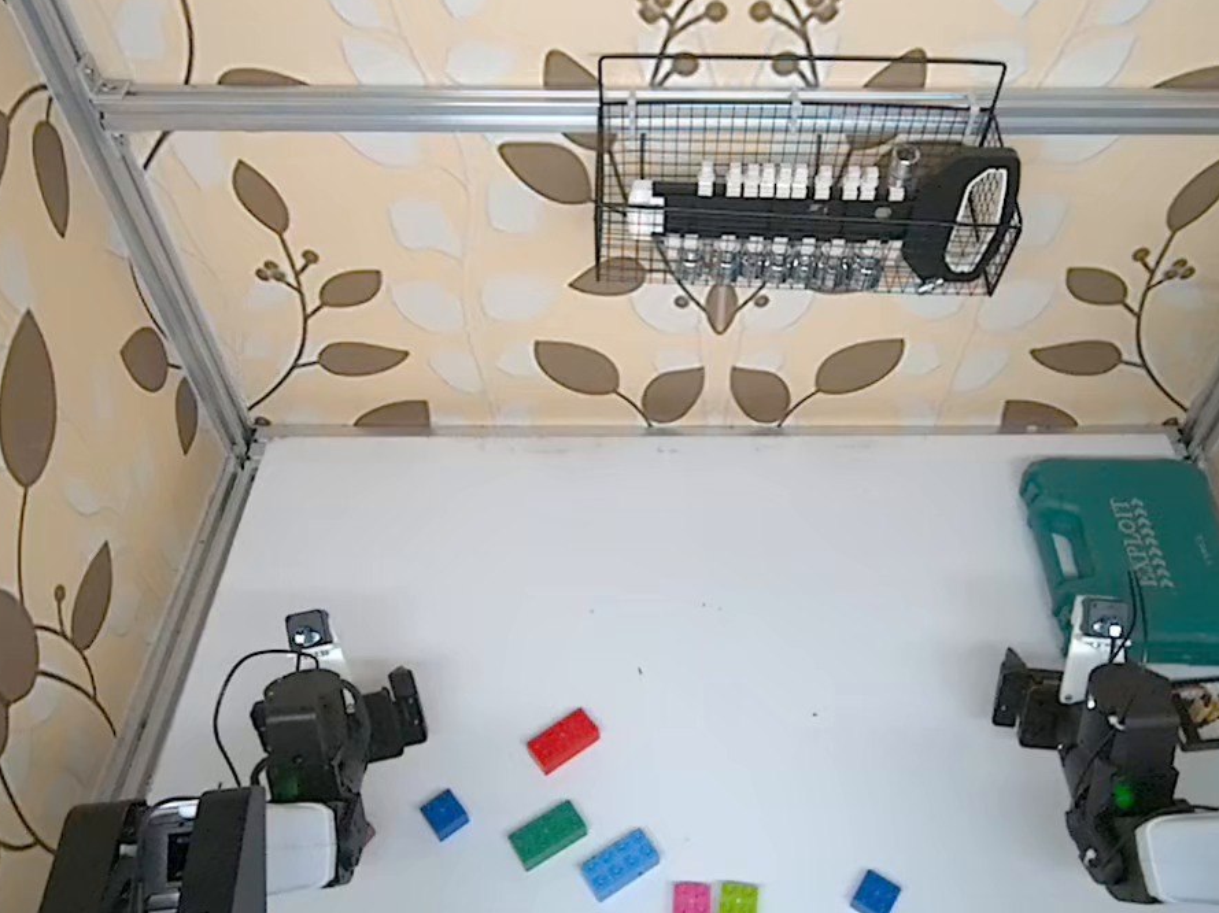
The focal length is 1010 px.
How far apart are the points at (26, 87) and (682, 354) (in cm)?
67.2
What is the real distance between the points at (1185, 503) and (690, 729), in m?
0.595
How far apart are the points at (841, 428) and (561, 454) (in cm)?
34.8
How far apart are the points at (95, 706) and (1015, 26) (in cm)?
106.6
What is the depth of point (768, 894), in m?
0.868
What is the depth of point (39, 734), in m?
0.891
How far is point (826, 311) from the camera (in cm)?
113.3
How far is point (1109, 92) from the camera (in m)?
0.930
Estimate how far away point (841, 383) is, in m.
1.203
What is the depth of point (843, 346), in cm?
116.3
